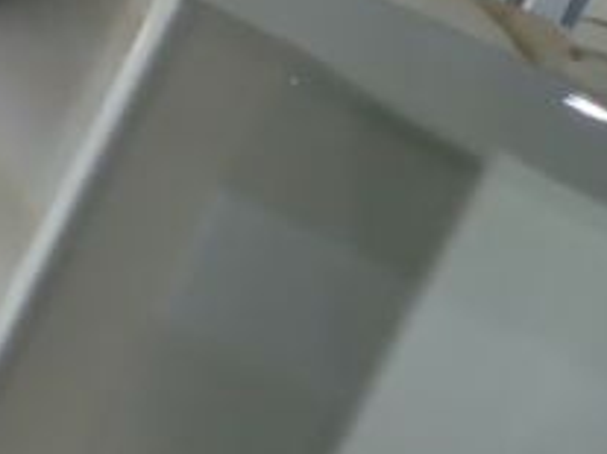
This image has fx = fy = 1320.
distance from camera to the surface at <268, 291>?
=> 0.31 meters.
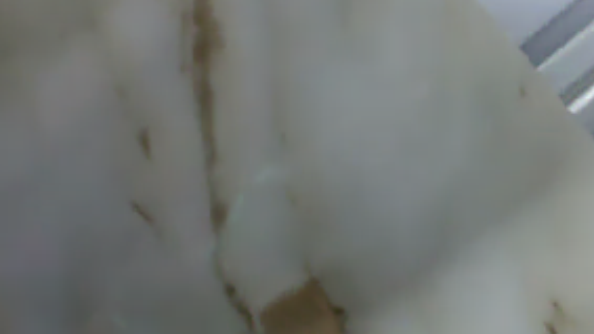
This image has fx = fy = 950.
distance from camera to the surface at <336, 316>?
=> 0.33 meters.
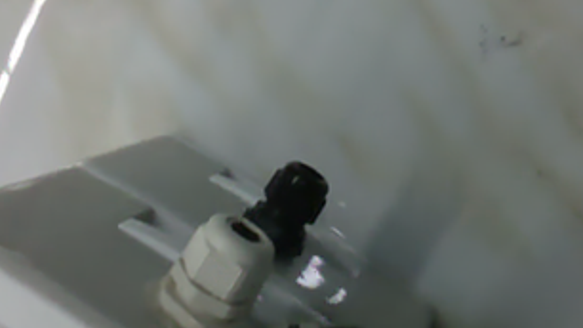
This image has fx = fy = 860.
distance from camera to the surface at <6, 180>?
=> 0.48 meters.
